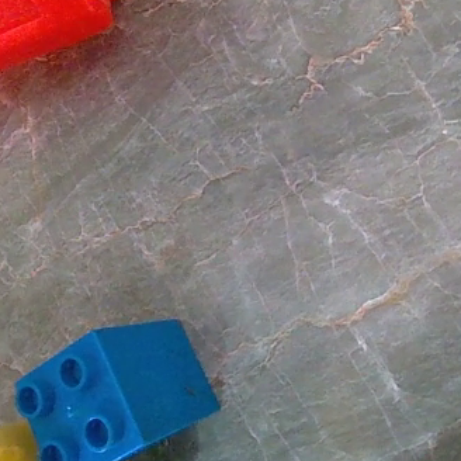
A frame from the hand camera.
- Tell me if the blue brick located at (127, 384) is wider than 1 centimetre. Answer yes or no.
= yes
- how big is the blue brick located at (127, 384) lengthwise
In cm, please. Leave out the unit.
= 4.8
- i need the depth for the blue brick located at (127, 384)
In cm, please. Leave out the unit.
= 13.8
